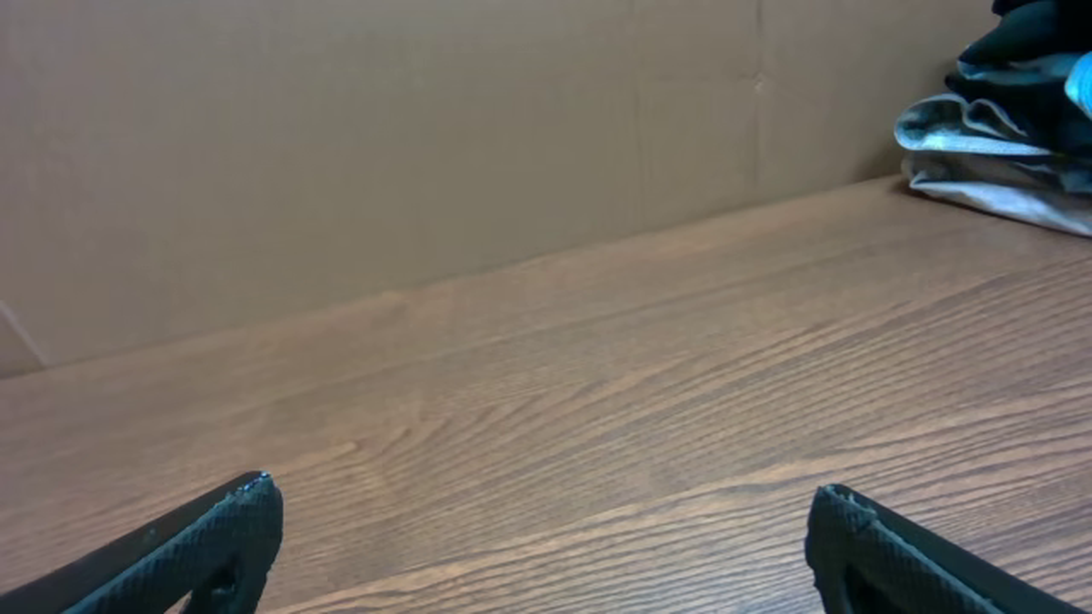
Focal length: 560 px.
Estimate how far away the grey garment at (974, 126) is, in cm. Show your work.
Actual size ≈ 5.5 cm
Edges: (972, 153), (976, 100)
Apparent size = √((976 − 972)² + (153 − 100)²) = 53 px
Depth = focal length × actual size / apparent size = 560 × 5.5 / 53 = 58.1 cm
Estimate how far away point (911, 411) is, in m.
0.33
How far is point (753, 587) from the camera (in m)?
0.25
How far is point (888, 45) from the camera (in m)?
0.62
